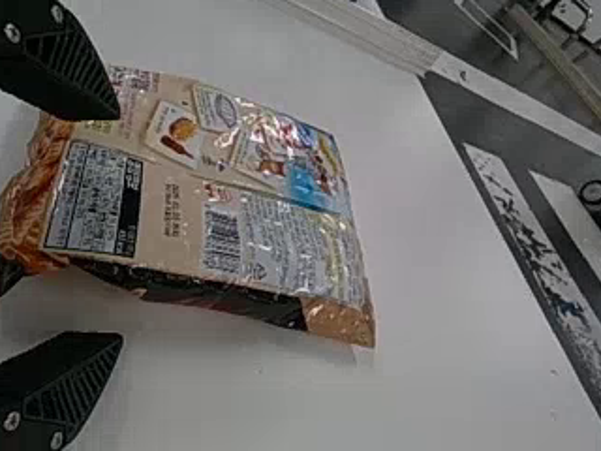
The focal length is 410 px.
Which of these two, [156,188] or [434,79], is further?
[434,79]

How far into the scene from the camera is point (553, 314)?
2.03m

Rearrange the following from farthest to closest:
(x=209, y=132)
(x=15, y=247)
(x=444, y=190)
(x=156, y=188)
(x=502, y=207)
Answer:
(x=502, y=207)
(x=444, y=190)
(x=209, y=132)
(x=156, y=188)
(x=15, y=247)

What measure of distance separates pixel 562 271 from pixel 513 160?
0.95 meters

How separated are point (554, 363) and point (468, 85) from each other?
356.4 cm

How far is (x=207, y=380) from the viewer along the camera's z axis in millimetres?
199

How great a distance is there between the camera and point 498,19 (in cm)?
630.8

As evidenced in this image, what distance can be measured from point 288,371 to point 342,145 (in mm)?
234

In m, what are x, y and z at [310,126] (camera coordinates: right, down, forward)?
(0.007, -0.075, 0.311)

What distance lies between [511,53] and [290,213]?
606.1 centimetres

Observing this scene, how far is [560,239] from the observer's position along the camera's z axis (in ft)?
8.58

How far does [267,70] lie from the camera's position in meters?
0.40

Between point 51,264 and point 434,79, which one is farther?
point 434,79

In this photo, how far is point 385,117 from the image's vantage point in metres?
0.48

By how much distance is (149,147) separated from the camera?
0.21 metres

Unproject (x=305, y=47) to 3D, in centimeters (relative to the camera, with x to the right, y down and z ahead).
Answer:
(0.5, -20.8, 47.8)

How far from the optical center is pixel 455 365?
0.30 meters

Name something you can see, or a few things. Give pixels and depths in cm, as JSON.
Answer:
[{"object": "snack bag", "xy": [190, 207], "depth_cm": 20.3}]
